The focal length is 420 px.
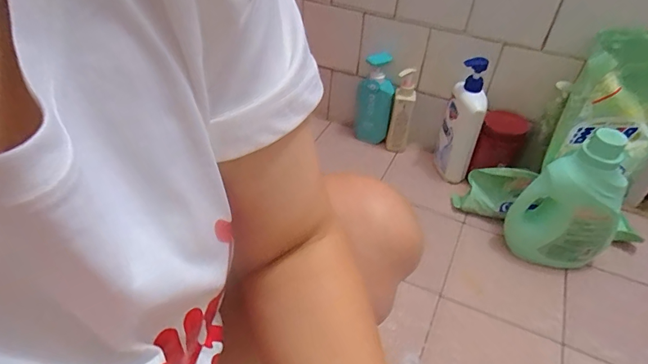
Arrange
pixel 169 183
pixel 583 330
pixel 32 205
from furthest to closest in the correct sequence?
pixel 583 330 > pixel 169 183 > pixel 32 205

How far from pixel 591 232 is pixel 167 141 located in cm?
71.6

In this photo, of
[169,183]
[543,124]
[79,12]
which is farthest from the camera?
[543,124]

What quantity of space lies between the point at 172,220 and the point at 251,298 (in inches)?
4.27

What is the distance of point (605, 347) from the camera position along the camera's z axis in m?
0.636

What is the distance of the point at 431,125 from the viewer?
964mm

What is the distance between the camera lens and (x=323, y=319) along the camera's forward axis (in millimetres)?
264

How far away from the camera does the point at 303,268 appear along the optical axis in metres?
0.276

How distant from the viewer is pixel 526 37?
748 mm

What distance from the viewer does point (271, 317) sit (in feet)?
0.884

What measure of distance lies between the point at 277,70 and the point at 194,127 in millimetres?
58

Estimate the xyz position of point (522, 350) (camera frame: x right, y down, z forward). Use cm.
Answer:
(30.0, 25.5, 62.7)

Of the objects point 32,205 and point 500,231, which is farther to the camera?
point 500,231

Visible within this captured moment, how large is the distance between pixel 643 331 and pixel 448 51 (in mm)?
588

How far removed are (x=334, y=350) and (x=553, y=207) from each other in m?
0.582

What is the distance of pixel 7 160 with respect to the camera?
0.113 metres

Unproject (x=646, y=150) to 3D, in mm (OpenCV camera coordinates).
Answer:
(567, -56, 731)

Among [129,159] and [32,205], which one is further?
[129,159]

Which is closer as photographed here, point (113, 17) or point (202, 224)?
point (113, 17)

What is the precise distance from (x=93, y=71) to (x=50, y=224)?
65 millimetres

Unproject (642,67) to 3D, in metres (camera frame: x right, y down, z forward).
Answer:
(0.538, -0.193, 0.702)

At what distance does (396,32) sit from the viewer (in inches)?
33.35

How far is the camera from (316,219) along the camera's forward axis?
291 millimetres
